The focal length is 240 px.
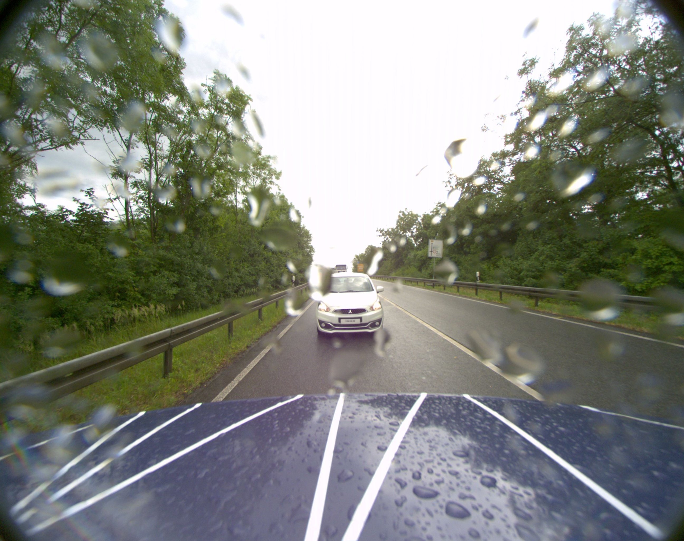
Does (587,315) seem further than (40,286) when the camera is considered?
Yes

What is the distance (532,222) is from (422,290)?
784cm

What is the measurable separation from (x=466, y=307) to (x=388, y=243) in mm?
35146

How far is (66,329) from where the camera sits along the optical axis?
16.5 feet

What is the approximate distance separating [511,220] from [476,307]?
1071 centimetres

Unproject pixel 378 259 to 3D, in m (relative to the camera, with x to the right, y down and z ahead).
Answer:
(9.30, -3.49, 62.97)

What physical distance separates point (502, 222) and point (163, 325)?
69.8ft

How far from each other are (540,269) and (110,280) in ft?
53.4

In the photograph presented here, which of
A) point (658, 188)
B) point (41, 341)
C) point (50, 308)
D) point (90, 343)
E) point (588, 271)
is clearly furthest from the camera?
point (658, 188)

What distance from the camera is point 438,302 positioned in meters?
11.8

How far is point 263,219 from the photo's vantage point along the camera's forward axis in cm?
2243

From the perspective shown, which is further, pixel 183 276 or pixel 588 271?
pixel 588 271

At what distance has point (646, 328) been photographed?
6232 mm

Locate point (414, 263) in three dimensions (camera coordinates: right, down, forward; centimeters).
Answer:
(1054, -145, 3577)

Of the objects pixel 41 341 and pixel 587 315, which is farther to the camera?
pixel 587 315

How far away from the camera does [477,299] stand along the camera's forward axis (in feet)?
39.1

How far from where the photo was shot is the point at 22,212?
547 centimetres

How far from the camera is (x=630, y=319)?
22.3 ft

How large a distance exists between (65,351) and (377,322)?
6554 mm

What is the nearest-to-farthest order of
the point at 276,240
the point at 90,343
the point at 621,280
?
the point at 90,343 → the point at 621,280 → the point at 276,240

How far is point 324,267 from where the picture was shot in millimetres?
72271

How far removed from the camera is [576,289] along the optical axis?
984cm

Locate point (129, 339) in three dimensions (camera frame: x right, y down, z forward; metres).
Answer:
(-5.37, 1.66, 6.02)
